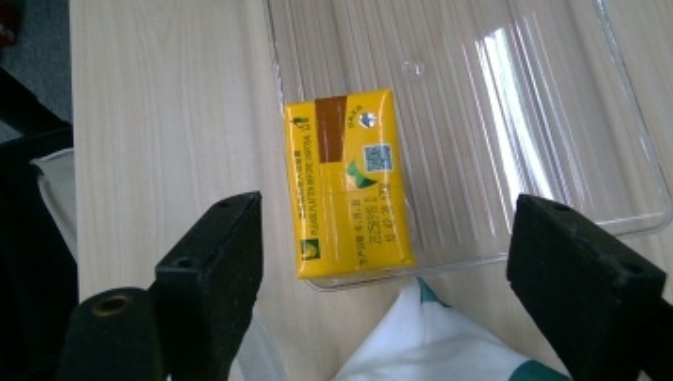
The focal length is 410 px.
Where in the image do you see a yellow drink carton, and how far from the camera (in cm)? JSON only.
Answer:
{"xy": [349, 185], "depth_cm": 14.1}

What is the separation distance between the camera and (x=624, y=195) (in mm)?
239

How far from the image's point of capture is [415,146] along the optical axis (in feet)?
0.84

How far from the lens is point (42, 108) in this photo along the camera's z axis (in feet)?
1.74

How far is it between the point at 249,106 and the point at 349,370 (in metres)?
0.17

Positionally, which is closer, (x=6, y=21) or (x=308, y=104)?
(x=308, y=104)

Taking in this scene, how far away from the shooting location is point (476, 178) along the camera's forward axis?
0.25 meters

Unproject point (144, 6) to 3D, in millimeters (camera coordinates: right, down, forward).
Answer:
(-140, -134, 299)

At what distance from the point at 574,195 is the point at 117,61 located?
0.32 metres

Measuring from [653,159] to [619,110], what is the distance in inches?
1.40

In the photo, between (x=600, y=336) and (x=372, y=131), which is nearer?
(x=600, y=336)

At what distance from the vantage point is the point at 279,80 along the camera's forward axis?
0.28 m

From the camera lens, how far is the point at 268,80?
0.28 m

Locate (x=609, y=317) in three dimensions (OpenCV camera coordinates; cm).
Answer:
(4.5, 2.1, 6.6)

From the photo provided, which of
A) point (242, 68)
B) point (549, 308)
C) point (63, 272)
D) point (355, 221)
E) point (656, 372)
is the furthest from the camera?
point (63, 272)

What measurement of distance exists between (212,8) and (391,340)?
0.827 feet

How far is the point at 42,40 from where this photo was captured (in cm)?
105.3

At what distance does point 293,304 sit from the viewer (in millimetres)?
245
